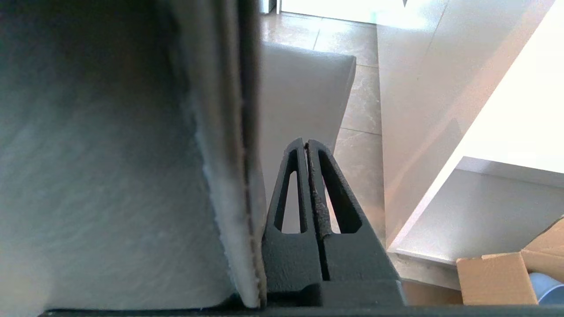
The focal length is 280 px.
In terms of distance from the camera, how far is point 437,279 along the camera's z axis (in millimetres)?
737

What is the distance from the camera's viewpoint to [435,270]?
29.55 inches

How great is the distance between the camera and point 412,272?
74.8 centimetres

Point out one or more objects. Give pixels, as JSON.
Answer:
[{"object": "cardboard box", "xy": [502, 279]}]
